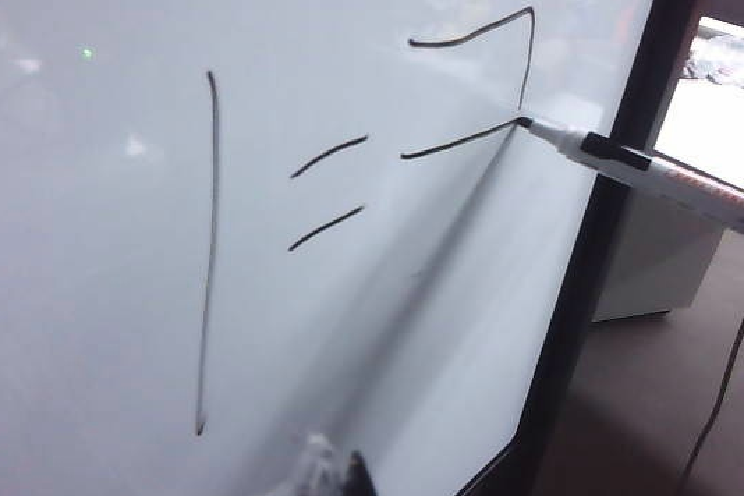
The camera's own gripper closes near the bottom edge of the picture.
### Compute the lateral displacement of the whiteboard near (389, 336) from the center of the fingertips. Report lengths in millimetres. Just the number. Count right as positive.
3

### What distance is the whiteboard near (389, 336) from the camera at in millimetres? Just the number.
287

